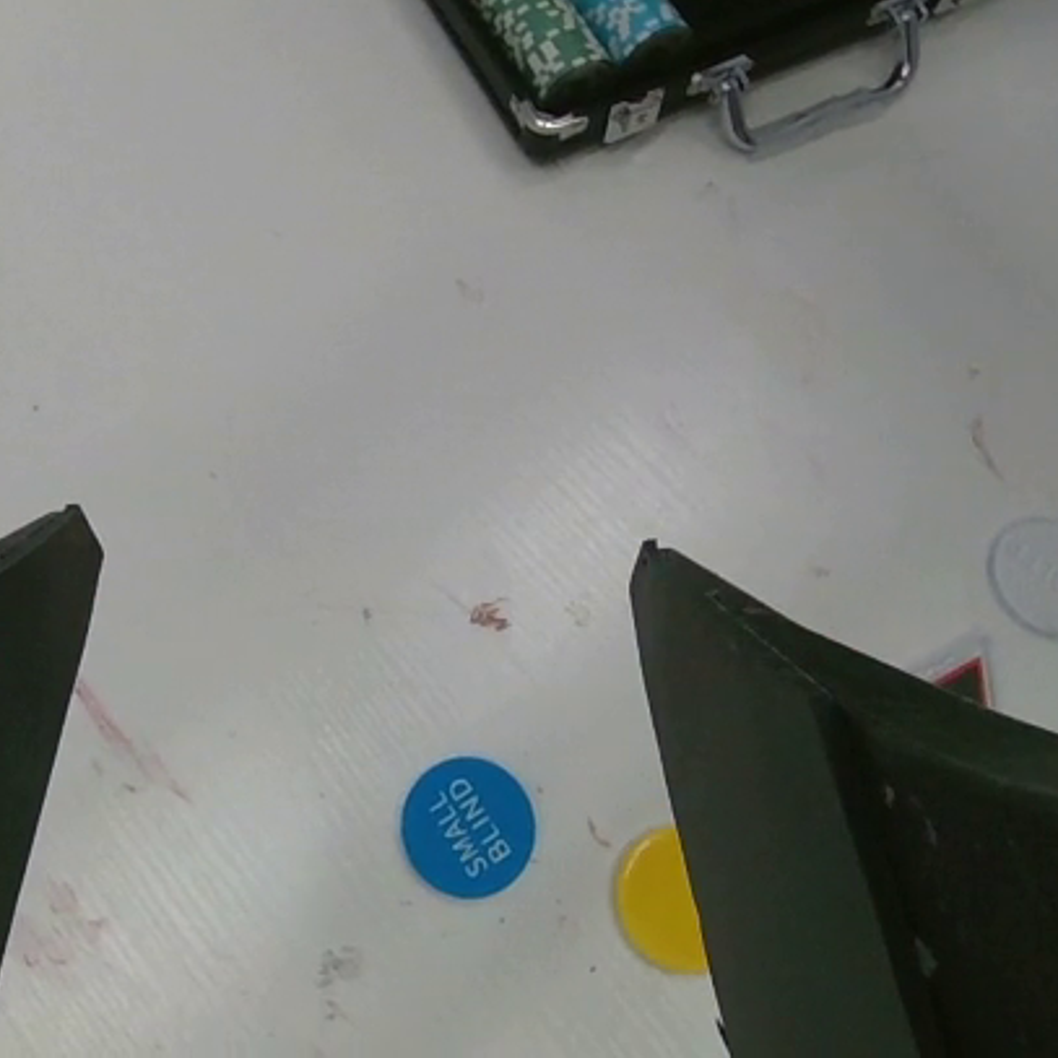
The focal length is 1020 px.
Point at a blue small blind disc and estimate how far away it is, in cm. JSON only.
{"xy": [471, 827], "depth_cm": 37.9}
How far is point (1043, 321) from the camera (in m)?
0.466
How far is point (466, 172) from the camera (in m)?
0.496
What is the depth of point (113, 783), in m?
0.389
